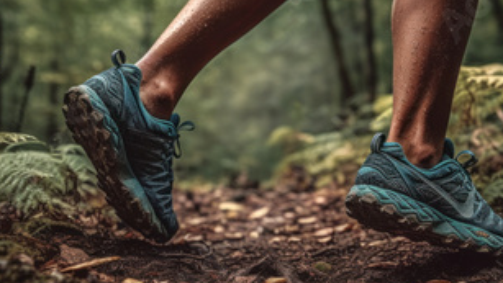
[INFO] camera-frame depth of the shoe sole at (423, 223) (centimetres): 63.4
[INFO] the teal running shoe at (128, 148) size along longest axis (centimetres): 26.9
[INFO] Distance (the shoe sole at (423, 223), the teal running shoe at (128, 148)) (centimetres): 44.5
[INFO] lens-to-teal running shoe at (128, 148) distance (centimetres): 70.6
